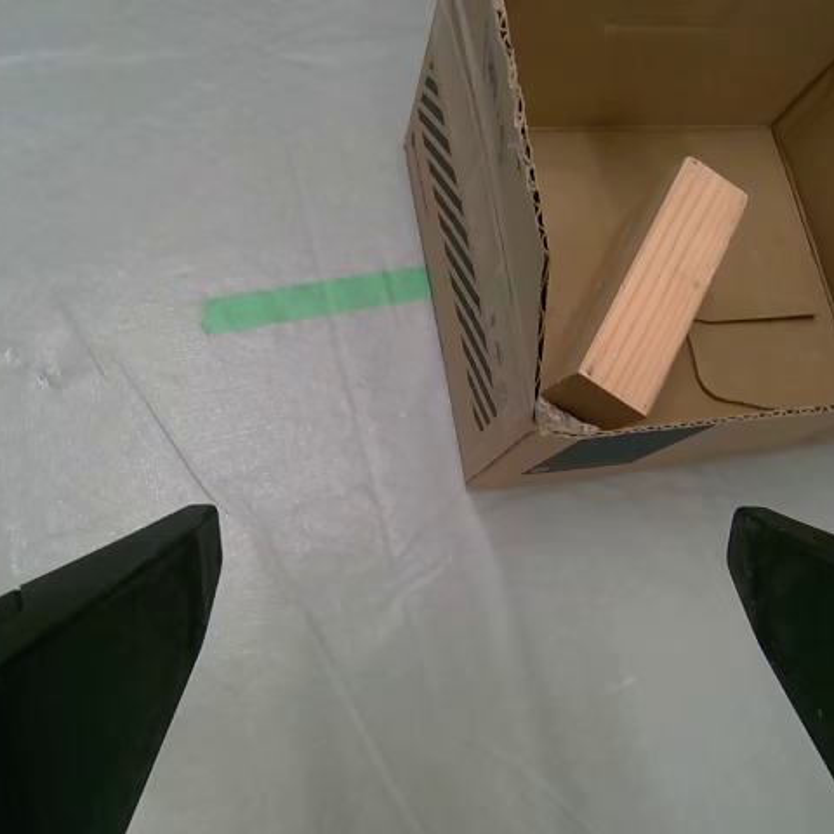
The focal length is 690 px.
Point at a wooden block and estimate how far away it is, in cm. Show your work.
Position in the image: (661, 264)
Edges: (588, 420), (706, 165)
Size in pixels = sqrt((706 - 588)**2 + (420 - 165)**2) = 281 px
Actual size ~ 12.9 cm
Depth = focal length * actual size / size in pixels = 690 * 12.9 / 281 = 31.7 cm
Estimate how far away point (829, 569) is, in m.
0.084
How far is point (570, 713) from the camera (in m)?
0.299
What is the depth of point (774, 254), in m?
0.381
